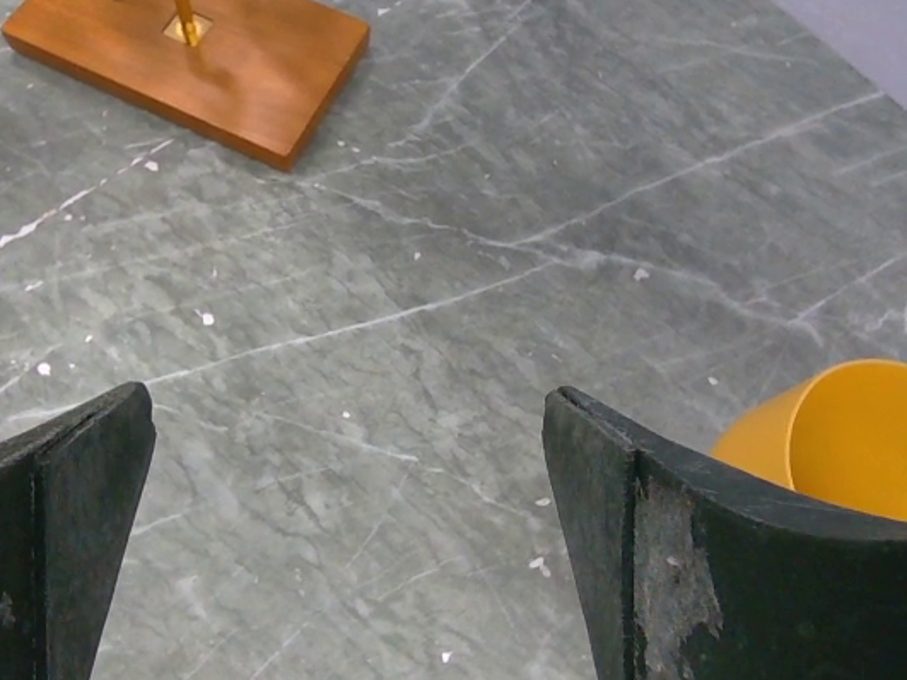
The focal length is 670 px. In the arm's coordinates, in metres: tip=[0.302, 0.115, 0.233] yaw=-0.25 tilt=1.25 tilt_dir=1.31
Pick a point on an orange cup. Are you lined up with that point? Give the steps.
Orange cup: at (822, 434)
Spot straight below the gripper: (345, 500)
Gap right in the image ≈ 0.186 m
Gap up in the image ≈ 0.015 m
Image right, in the arm's axes = (cos(yaw), sin(yaw)) = (cos(-0.25), sin(-0.25)) = (0.969, -0.247)
Image up, in the arm's axes = (-sin(yaw), cos(yaw)) = (0.247, 0.969)
Move = gap right × image right + gap up × image up = 0.186 × (0.969, -0.247) + 0.015 × (0.247, 0.969) = (0.184, -0.031) m
Target = tip + move = (0.302, 0.115) + (0.184, -0.031) = (0.486, 0.084) m
Distance to move = √(0.184² + (-0.031)²) = 0.187 m
Lined up (within 0.02 m)? 0.187 ≥ 0.02, so no
